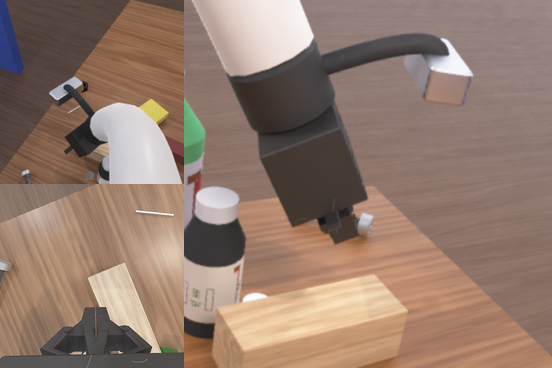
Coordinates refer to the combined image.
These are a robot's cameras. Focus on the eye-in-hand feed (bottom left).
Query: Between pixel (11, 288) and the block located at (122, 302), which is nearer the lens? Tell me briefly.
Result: the block located at (122, 302)
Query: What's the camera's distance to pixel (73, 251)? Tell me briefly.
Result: Close to 20.8cm.
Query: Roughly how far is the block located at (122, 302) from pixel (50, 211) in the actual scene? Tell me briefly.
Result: Best guess: 17.1cm.
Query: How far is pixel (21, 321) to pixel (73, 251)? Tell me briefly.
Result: roughly 13.8cm
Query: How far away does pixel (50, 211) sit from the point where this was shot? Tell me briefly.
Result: Close to 20.8cm.
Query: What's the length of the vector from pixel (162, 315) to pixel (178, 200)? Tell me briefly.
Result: Just about 17.7cm.
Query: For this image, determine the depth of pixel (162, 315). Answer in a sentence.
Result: Its depth is about 20.7cm.
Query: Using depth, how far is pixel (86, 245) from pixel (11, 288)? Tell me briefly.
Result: Roughly 13.6cm in a straight line.
